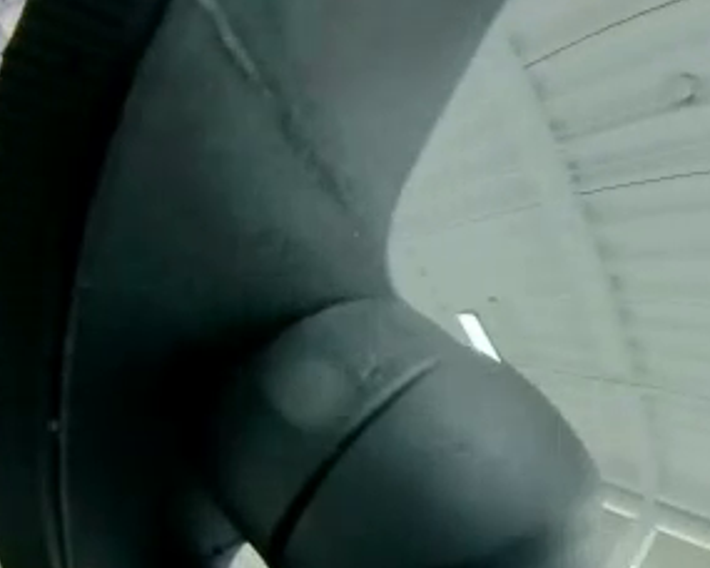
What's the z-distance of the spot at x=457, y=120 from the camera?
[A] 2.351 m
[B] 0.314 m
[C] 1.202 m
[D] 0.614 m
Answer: A
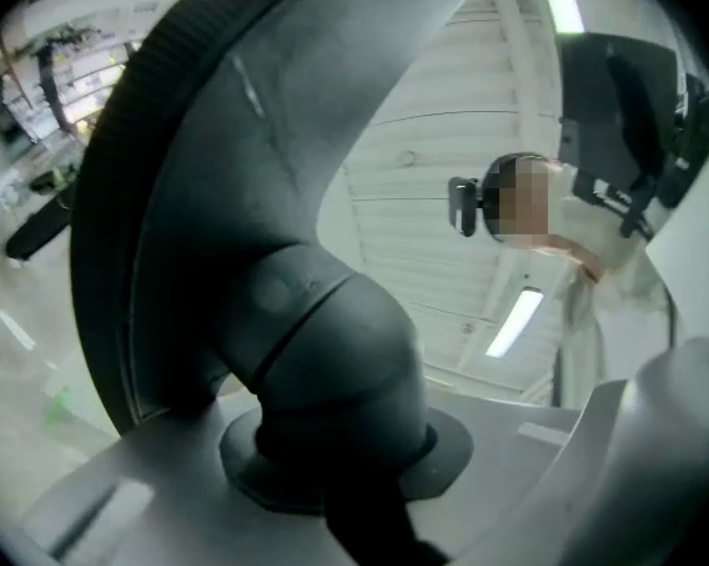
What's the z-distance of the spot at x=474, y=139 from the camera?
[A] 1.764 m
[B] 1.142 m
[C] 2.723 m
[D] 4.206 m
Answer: B
